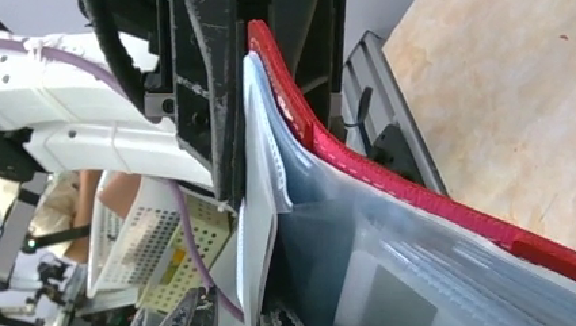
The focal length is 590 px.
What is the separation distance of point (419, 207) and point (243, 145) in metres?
0.064

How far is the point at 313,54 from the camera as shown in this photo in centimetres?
19.7

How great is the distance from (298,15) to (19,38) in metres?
0.331

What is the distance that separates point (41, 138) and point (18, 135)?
0.019 m

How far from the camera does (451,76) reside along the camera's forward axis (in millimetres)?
533

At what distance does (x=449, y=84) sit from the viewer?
531mm

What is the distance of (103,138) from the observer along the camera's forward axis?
0.466 metres

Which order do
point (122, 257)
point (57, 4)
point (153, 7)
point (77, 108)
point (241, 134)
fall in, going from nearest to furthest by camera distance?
point (241, 134) → point (153, 7) → point (77, 108) → point (57, 4) → point (122, 257)

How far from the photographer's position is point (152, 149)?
0.459 meters

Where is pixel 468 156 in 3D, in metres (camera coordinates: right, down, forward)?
(0.137, -0.004, 0.462)

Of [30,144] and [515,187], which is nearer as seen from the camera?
[515,187]

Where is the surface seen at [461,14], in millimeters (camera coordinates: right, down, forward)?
(158, -135, 562)

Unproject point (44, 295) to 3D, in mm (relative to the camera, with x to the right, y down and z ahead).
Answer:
(-1312, 710, 3012)

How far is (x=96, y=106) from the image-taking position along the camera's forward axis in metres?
0.419

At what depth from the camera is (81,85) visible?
400mm

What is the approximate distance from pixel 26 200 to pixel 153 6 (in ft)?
1.899

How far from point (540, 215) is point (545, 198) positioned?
1.2 centimetres

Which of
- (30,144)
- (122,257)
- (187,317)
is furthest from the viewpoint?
(122,257)

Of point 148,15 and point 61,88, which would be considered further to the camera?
point 61,88

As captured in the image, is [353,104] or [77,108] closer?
[77,108]

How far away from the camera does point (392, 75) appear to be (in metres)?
0.642

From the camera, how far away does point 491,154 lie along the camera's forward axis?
438mm

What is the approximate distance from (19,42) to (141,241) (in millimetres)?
537
